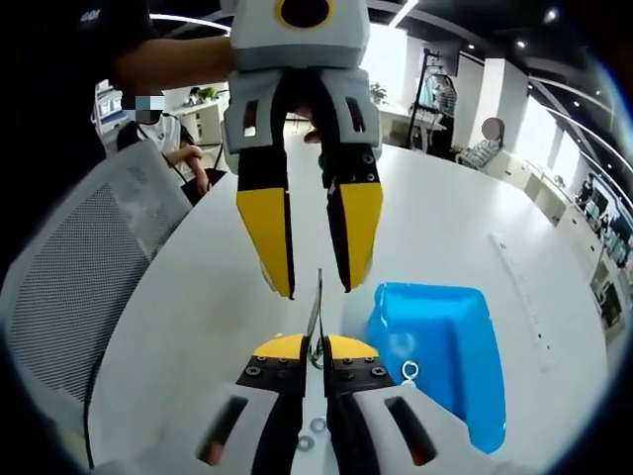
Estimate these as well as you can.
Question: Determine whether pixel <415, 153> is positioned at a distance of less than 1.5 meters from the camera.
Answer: yes

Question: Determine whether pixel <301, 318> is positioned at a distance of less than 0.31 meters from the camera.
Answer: yes

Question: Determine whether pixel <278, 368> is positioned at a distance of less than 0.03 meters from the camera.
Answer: no

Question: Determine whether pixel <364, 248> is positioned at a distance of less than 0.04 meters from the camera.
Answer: no

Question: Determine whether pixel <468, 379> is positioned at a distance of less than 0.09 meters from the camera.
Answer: no

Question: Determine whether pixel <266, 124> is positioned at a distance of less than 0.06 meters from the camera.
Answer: no

